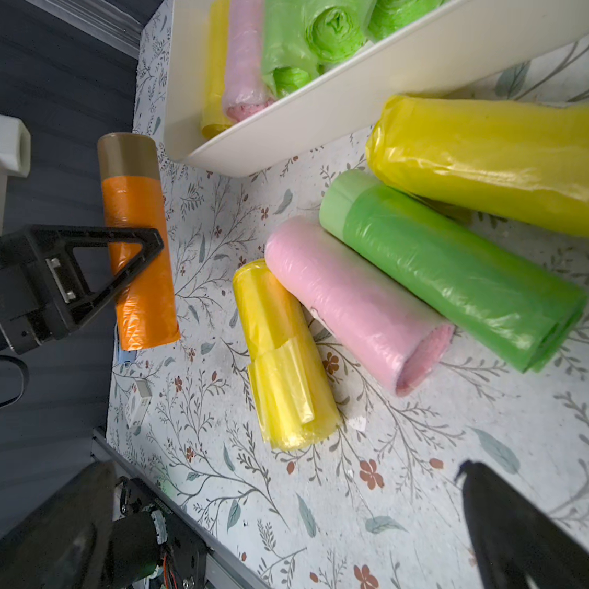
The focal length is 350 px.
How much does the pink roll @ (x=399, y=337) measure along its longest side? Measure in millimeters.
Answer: 135
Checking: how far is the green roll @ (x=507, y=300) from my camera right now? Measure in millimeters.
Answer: 153
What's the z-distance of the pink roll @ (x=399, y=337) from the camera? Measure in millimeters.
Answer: 182
